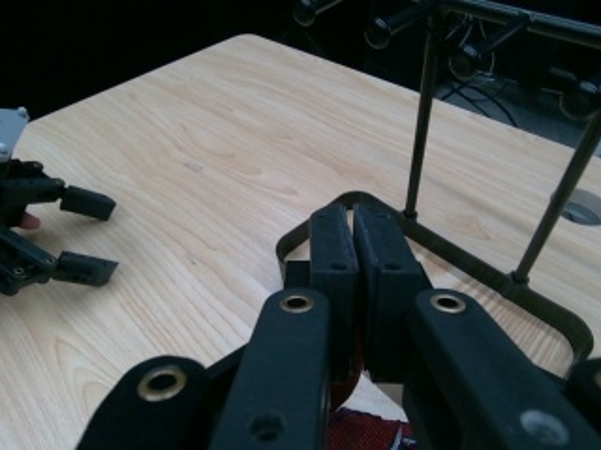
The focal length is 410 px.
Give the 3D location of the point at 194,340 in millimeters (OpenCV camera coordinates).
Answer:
(-73, 80, 286)

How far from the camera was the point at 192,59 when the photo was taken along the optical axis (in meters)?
0.608

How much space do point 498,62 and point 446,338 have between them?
1970mm

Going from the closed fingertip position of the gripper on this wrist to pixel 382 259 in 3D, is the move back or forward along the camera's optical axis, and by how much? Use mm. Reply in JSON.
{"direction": "back", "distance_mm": 32}

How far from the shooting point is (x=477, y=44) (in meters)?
0.155

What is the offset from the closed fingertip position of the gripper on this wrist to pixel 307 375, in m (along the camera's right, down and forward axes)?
(-0.012, 0.014, -0.057)

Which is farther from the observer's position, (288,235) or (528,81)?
(528,81)

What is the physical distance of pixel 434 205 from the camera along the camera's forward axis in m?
0.364

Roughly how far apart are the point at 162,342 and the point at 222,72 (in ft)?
1.355

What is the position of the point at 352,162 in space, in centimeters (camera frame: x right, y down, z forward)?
(5.3, -6.4, 41.5)

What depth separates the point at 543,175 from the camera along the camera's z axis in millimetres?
383

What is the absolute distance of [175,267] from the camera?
334 mm

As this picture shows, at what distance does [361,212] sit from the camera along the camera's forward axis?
4.11 inches

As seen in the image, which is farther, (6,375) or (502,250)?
(502,250)

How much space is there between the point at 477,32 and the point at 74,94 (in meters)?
1.516

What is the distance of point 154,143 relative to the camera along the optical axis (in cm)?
46.1

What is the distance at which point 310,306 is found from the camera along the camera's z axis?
0.233ft

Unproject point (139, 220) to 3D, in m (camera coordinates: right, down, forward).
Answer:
(-0.145, -0.004, 0.375)

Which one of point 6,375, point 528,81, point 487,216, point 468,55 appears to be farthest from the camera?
point 528,81

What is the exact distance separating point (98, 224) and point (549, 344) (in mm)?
372

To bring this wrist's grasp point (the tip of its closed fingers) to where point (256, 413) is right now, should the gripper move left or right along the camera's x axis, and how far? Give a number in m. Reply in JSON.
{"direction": "left", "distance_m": 0.018}

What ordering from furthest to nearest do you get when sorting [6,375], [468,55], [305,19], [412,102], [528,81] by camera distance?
[528,81] → [412,102] → [6,375] → [305,19] → [468,55]

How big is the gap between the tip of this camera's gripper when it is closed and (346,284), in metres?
0.034

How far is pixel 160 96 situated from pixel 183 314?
34.3 cm

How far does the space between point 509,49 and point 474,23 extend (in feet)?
0.630

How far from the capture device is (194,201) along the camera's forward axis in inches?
15.30

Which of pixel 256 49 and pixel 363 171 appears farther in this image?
pixel 256 49
